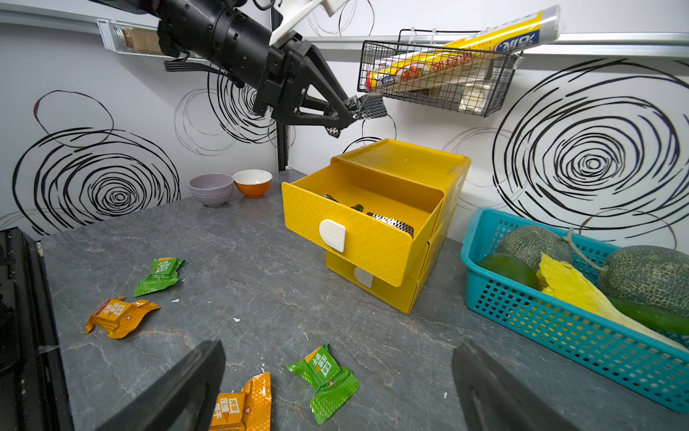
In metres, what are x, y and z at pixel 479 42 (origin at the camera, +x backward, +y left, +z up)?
(-0.378, -0.225, 0.253)

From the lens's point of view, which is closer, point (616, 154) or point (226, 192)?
point (616, 154)

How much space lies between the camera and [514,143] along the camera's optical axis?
0.534 metres

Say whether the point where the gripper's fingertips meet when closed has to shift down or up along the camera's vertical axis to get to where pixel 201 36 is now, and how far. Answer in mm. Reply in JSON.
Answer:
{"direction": "up", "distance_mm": 213}

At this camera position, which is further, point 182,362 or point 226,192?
point 226,192

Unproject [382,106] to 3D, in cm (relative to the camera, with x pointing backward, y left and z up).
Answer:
(-28.6, -5.3, 12.0)

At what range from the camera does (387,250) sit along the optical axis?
0.851 ft

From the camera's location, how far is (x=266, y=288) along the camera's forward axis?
17.72 inches

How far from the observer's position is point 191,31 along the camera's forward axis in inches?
9.18

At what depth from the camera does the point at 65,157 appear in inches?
22.03

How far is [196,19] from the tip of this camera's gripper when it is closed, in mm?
291

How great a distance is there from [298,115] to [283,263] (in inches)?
12.77

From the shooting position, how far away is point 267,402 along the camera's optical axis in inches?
11.31

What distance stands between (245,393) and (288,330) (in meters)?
0.098

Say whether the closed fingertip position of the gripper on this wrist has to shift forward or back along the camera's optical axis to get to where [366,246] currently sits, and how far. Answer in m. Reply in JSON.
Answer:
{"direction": "forward", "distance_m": 0.179}

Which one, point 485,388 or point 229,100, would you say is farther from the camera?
point 229,100

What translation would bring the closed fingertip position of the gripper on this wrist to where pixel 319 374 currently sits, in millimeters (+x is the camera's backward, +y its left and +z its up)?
(-214, 24, -141)

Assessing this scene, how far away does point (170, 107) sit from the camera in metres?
0.682

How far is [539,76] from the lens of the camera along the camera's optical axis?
0.476m

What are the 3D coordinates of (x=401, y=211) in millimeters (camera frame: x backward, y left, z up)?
(-388, -104, 5)

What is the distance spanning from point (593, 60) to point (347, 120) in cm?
48.7

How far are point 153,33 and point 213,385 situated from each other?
707 mm

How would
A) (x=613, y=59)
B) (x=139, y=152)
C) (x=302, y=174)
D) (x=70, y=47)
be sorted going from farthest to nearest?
1. (x=302, y=174)
2. (x=139, y=152)
3. (x=70, y=47)
4. (x=613, y=59)

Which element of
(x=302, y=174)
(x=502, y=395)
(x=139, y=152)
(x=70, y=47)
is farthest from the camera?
(x=302, y=174)

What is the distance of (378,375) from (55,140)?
808mm

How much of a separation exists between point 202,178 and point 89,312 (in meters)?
0.401

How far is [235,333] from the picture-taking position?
1.215 ft
